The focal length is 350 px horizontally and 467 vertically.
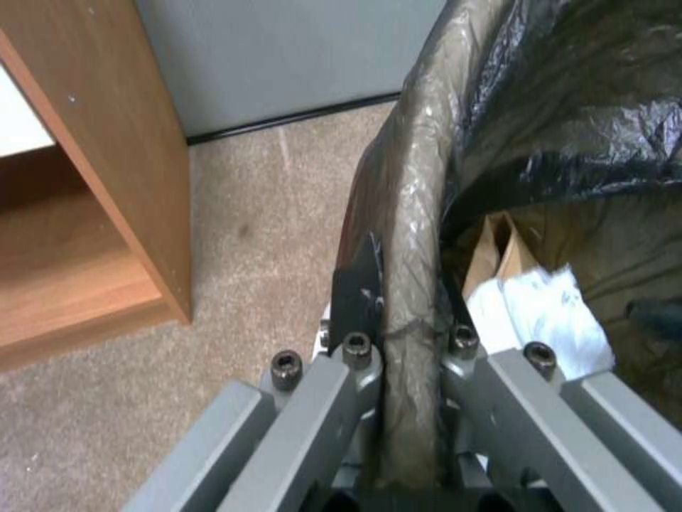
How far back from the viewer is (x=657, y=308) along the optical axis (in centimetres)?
23.2

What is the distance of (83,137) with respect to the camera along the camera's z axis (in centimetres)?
32.6

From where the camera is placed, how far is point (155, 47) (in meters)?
0.586

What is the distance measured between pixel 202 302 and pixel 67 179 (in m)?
0.289

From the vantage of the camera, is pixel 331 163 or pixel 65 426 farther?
pixel 331 163

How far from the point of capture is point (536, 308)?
0.832 feet

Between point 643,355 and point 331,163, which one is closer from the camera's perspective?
point 643,355

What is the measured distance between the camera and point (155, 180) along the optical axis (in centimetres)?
50.0

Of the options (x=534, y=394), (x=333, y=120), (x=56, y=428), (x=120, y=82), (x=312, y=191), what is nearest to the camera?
(x=534, y=394)

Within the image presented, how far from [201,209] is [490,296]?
1.755 ft

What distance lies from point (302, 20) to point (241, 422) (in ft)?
2.109

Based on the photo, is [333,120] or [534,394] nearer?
[534,394]

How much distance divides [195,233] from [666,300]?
0.612 m

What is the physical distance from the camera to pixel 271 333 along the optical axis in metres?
0.527

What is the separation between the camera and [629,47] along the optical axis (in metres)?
0.167

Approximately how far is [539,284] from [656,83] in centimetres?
11.8

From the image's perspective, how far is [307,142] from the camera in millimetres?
708

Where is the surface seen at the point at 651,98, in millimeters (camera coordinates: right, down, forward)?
(161, -63, 178)

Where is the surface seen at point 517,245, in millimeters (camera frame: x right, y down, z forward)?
(134, -9, 261)

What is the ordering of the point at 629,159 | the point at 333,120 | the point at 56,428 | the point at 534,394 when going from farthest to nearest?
the point at 333,120, the point at 56,428, the point at 629,159, the point at 534,394

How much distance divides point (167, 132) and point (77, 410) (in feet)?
1.131

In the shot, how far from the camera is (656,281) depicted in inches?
9.05

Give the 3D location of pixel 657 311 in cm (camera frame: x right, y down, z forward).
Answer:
(21.3, 2.5, 23.2)
